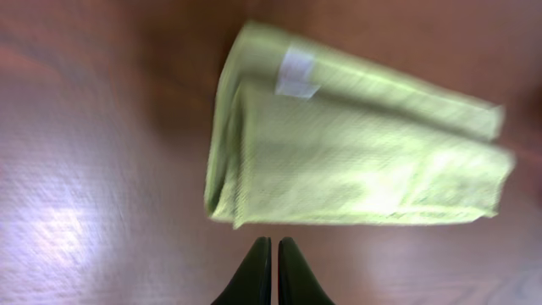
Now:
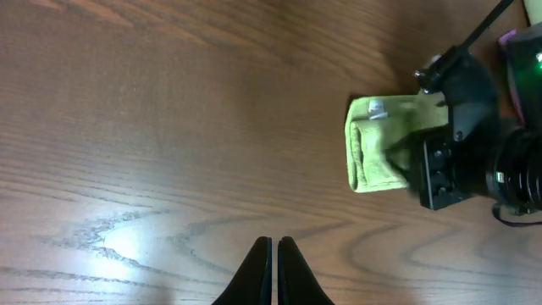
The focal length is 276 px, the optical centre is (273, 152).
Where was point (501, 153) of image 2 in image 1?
moved
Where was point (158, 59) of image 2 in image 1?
[124, 137]
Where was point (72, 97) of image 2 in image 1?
out of view
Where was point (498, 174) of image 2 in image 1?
moved
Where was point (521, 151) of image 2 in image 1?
moved
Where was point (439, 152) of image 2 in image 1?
moved
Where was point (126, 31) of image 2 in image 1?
[52, 85]
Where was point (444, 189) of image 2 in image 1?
moved
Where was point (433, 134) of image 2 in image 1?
moved
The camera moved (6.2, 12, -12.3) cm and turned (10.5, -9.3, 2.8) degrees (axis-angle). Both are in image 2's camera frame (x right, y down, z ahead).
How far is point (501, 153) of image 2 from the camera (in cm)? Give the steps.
Match in image 1: it moved, so can't triangulate
Depth by eye: about 19.1 cm
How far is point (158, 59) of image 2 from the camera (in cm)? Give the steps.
Match in image 1: (124, 137)
Lens distortion: small
Corrected for the turn = (124, 137) rotated by (-10.5, 9.3, -2.8) degrees = (177, 193)
Parallax in y = 193 - 59 = 134 px
Pixels from centre = 193 - 152 = 41 px
Depth = (focal length * move down - pixels from centre * move ahead) / parallax = (276 * 12 - 41 * (-12.3)) / 134 = (3312 - (-504.3)) / 134 = 3816.3 / 134 = 28.5 cm
